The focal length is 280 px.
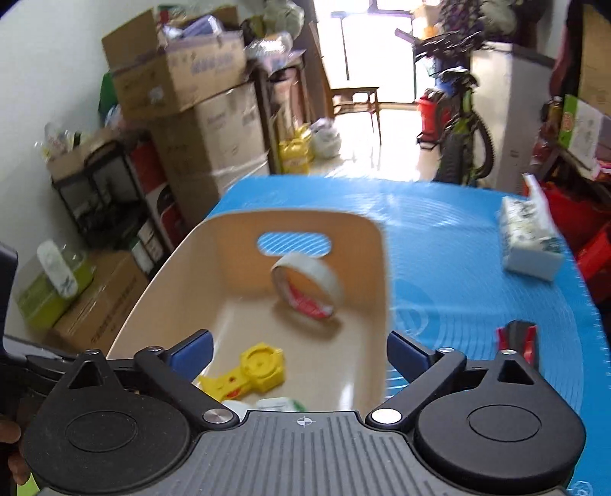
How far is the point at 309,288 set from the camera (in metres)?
0.342

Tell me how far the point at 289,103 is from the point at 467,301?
1609mm

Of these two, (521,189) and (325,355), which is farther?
(521,189)

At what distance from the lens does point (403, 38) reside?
915mm

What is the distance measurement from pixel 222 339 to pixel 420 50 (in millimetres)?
1306

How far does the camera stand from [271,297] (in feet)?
1.175

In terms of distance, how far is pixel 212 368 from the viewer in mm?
295

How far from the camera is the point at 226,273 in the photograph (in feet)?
1.125

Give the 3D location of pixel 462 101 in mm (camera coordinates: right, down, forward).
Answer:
(523, -555, 723)

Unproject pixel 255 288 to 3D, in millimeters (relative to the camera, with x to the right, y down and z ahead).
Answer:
(-62, 25, 360)

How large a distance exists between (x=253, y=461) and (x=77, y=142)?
1.020 meters

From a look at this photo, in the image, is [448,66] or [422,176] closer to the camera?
[448,66]

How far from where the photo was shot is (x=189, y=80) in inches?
26.99

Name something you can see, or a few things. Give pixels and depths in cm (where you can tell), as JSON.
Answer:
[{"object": "tape roll", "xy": [307, 284]}, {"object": "bicycle", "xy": [458, 126], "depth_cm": 79.9}, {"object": "mat", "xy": [458, 267], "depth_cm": 36.0}, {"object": "tissue pack", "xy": [530, 244], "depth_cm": 29.8}, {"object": "yellow toy", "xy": [252, 370], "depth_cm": 26.8}, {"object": "red clip", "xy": [517, 339], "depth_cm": 24.8}]

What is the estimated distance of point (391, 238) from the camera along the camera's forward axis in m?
0.419

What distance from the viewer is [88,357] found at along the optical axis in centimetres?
7.0

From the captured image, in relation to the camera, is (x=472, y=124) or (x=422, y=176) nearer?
(x=472, y=124)

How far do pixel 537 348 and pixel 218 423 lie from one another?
0.345 meters
